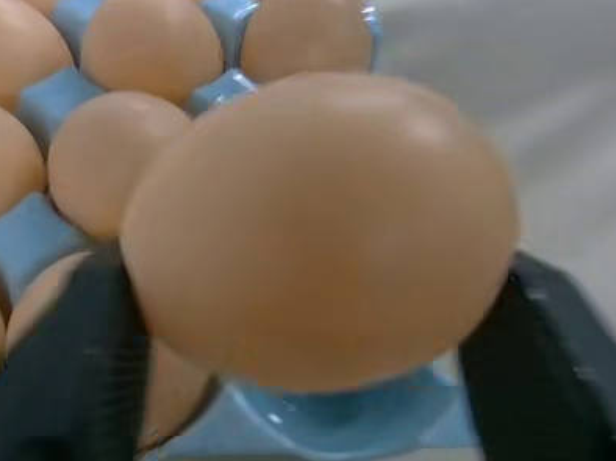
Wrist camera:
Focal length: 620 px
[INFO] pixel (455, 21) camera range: 27.3 centimetres
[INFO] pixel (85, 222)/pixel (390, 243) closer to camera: Pixel (390, 243)
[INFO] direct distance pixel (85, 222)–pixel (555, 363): 10.4 centimetres
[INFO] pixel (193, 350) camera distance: 7.9 centimetres
